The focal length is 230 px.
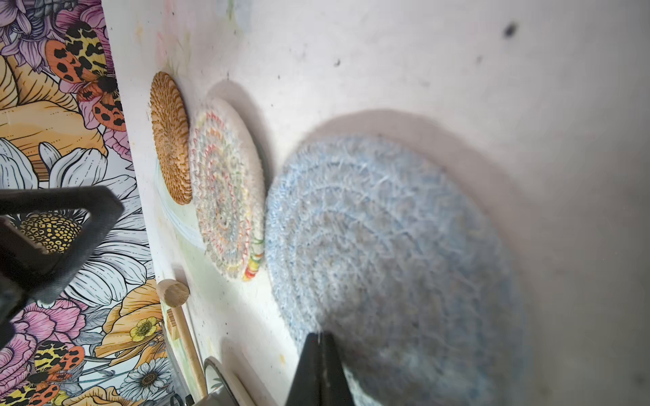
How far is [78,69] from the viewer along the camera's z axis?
1.236ft

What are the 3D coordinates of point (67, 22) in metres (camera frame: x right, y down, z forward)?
(-0.389, -0.281, 0.355)

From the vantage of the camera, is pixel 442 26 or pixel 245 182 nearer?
pixel 442 26

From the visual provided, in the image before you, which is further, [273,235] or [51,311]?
[51,311]

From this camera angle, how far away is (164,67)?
192 millimetres

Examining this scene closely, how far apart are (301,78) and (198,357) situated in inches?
14.63

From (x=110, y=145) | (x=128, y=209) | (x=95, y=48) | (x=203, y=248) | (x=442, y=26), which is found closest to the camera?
(x=442, y=26)

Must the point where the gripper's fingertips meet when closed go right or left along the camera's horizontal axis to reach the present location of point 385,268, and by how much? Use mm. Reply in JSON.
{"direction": "right", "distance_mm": 21}

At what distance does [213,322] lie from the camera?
0.785 feet

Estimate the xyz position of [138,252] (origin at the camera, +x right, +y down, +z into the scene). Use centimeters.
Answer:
(-41.3, 8.1, 52.0)

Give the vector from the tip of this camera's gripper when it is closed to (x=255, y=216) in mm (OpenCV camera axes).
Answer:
(-29, -50, 14)

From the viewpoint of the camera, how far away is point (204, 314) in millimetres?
258

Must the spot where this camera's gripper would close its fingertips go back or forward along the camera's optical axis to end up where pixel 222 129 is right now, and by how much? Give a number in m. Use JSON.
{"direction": "forward", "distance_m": 0.027}

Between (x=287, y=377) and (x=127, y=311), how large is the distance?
607 millimetres

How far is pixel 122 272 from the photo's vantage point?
51.0 centimetres

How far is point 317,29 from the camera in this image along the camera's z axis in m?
0.08

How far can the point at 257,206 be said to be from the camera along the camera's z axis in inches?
4.21

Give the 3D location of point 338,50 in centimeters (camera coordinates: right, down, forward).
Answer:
(0.6, -4.9, 7.2)

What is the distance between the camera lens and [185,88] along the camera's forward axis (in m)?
0.17

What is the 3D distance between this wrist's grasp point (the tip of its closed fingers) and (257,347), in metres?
0.10

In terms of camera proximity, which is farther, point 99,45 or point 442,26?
point 99,45

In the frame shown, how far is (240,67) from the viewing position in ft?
0.37

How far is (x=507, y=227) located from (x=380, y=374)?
0.06 m

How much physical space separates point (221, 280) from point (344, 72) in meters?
0.18

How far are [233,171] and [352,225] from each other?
77 mm

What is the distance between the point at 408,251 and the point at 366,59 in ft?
0.17

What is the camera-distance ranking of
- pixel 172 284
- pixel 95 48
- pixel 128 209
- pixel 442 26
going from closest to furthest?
pixel 442 26 → pixel 172 284 → pixel 95 48 → pixel 128 209
